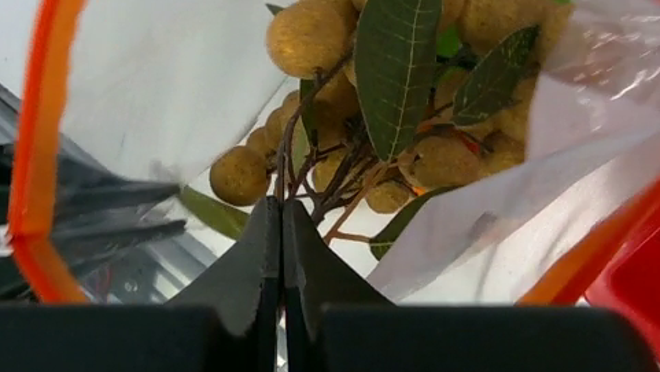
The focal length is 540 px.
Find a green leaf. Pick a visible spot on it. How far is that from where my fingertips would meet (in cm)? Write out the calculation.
Where the fingertips would meet: at (281, 207), depth ≈ 14.9 cm
Green leaf: at (397, 32), depth ≈ 15.9 cm
Ahead = object depth - fingertip depth = 15.9 - 14.9 = 1.0 cm
Right of the fingertips ≈ 3.4 cm
Down from the fingertips ≈ -5.1 cm
Straight-line distance = sqrt(ahead^2 + right^2 + down^2) = sqrt(1.0^2 + 3.4^2 + (-5.1)^2) = 6.2 cm
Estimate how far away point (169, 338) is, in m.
0.039
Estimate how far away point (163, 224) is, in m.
0.195
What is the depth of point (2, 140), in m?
0.653
